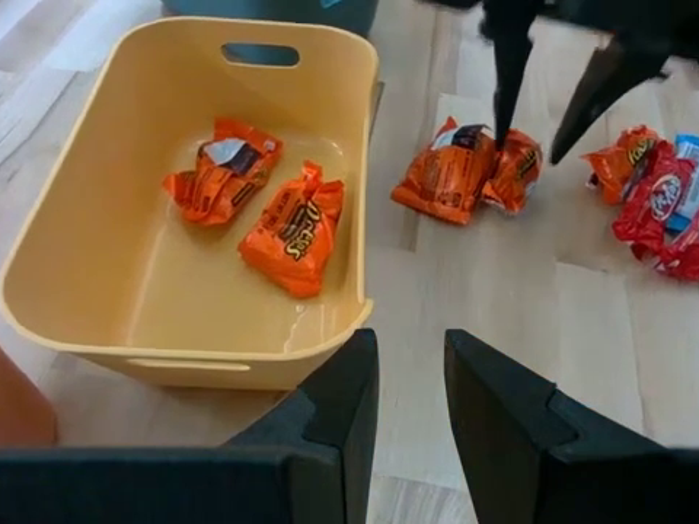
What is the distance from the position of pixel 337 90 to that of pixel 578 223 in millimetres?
179

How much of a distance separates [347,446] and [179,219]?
257 millimetres

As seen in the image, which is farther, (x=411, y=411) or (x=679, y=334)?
(x=679, y=334)

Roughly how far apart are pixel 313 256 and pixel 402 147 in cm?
12.5

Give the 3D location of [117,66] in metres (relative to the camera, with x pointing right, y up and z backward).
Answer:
(-0.123, 0.104, -0.256)

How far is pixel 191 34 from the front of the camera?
0.279 metres

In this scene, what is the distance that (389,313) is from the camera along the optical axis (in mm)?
267

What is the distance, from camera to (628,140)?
32.6cm

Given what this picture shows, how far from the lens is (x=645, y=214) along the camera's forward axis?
0.947 ft

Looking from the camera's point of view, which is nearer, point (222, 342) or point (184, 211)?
point (222, 342)

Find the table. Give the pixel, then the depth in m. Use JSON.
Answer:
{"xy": [439, 306], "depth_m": 0.270}

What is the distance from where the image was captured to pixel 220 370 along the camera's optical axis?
0.187 metres

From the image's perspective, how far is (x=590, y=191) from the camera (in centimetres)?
31.9

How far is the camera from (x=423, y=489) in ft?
0.716

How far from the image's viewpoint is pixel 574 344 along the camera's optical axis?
25.8 centimetres

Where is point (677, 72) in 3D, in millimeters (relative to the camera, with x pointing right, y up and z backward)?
(287, 166, -398)

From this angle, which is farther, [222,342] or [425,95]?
[425,95]

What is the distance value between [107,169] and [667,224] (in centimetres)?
33.7
